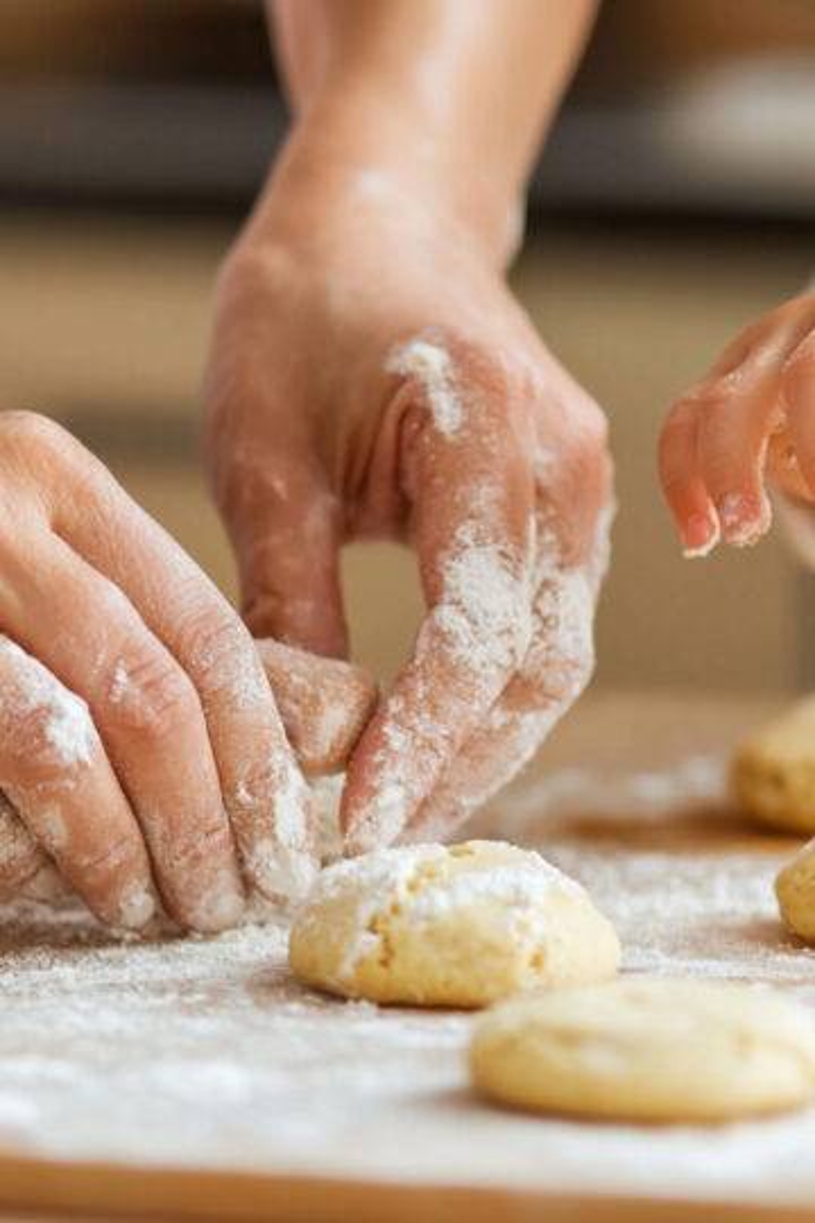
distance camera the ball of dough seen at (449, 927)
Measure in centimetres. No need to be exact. 67
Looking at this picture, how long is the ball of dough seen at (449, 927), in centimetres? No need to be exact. 6
